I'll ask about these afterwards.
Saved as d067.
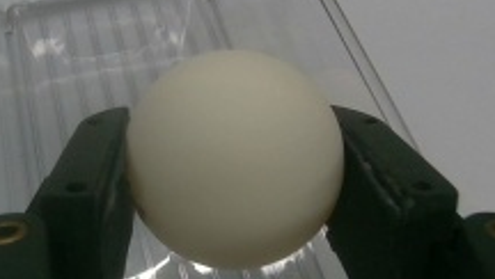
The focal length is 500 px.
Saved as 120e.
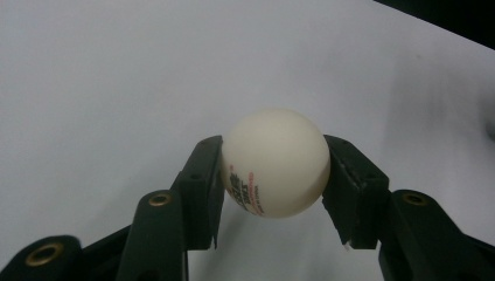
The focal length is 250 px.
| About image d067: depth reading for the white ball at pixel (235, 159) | 0.070 m. |
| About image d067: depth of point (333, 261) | 0.181 m. |
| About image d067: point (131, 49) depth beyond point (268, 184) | 0.136 m. |
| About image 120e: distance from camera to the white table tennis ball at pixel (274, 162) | 0.066 m. |
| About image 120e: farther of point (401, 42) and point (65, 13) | Point (401, 42). |
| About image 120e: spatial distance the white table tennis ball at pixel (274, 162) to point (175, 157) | 0.098 m. |
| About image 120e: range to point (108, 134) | 0.151 m. |
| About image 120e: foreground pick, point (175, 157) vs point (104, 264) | Point (104, 264). |
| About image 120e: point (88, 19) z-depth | 0.207 m. |
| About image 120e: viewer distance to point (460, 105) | 0.228 m. |
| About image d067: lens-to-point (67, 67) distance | 0.198 m. |
